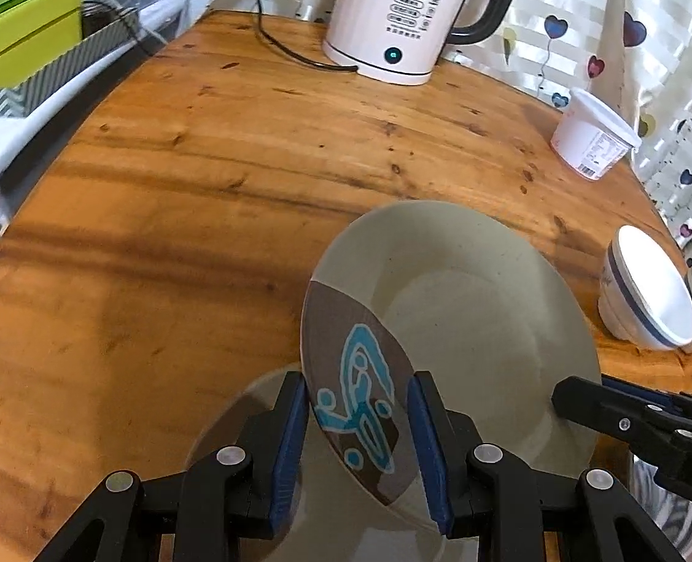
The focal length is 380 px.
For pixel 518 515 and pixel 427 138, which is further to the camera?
pixel 427 138

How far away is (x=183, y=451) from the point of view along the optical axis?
14.8cm

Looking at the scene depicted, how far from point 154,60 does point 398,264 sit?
1.206 feet

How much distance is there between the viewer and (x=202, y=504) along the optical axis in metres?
0.060

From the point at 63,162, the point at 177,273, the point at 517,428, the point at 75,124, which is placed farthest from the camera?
the point at 75,124

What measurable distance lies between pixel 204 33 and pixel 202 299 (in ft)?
1.300

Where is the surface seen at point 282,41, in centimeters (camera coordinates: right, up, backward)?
(-8.3, 30.7, -40.8)

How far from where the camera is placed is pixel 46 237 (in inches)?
7.22

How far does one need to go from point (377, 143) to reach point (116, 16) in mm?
380

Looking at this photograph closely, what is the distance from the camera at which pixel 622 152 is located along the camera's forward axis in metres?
0.362

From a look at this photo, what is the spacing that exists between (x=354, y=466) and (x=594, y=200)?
44.3 centimetres

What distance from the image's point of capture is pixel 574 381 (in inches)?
5.46

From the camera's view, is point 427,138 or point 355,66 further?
point 355,66

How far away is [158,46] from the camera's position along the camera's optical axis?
405mm

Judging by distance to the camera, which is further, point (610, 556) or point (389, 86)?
point (389, 86)

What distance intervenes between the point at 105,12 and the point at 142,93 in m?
0.198

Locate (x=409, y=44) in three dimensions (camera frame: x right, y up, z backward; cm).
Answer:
(6.9, 26.6, -35.9)

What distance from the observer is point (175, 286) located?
0.629 feet

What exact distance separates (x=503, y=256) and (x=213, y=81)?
12.14 inches

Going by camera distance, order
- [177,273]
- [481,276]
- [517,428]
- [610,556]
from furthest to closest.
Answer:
[177,273] → [481,276] → [517,428] → [610,556]

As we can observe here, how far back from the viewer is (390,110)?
0.356m

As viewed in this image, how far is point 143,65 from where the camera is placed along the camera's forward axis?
0.313 meters

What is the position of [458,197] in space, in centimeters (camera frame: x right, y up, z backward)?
(9.4, 6.9, -29.8)
